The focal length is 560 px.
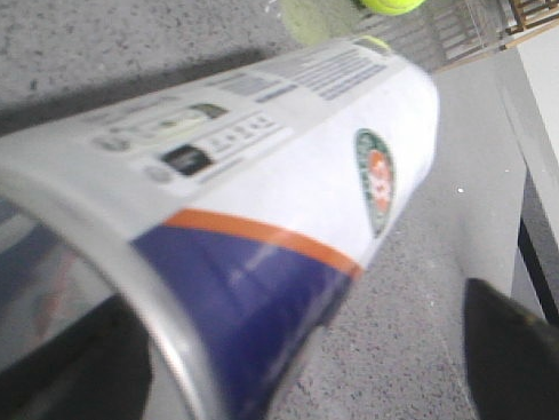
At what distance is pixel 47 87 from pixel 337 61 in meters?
0.089

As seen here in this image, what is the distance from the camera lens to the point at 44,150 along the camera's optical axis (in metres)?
0.087

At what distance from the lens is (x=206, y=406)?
0.251 ft

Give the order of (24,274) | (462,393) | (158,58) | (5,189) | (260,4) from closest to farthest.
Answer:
(5,189), (24,274), (158,58), (260,4), (462,393)

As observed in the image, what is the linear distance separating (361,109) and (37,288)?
0.099 m

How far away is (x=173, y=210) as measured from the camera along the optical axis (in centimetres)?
8.6

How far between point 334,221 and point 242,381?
47 mm

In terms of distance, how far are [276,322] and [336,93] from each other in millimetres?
84

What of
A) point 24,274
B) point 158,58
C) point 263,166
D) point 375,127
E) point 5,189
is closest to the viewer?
point 5,189

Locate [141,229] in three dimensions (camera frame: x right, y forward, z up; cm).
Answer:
(-1.9, 8.0, -0.3)

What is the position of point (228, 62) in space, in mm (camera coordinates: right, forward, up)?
(-22, 243, 64)

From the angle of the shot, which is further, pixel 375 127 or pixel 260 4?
pixel 260 4

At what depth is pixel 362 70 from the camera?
188 millimetres

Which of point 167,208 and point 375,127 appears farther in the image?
point 375,127

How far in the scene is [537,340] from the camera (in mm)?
86

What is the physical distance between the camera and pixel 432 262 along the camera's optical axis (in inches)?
15.64

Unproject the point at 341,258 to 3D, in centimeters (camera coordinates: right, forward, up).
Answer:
(1.4, 12.3, -1.1)

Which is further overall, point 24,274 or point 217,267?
point 24,274

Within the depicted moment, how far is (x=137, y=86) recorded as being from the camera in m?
0.193

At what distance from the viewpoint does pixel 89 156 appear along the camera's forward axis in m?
0.088

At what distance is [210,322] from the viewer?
0.081m

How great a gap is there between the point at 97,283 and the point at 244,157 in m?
0.073
